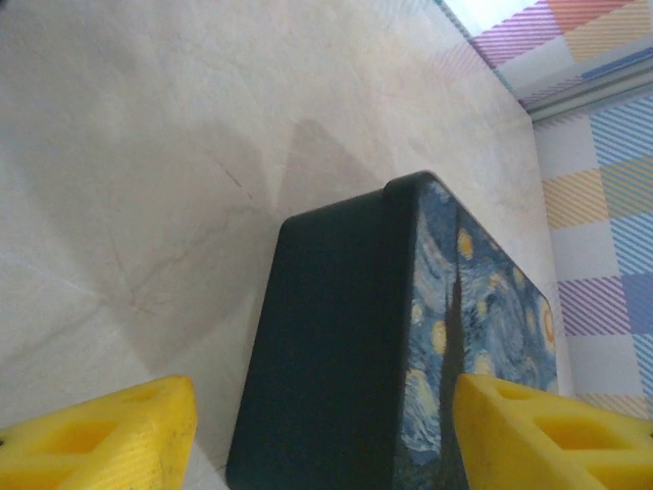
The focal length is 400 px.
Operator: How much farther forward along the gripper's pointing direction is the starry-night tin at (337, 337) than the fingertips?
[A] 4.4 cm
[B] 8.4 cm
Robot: A
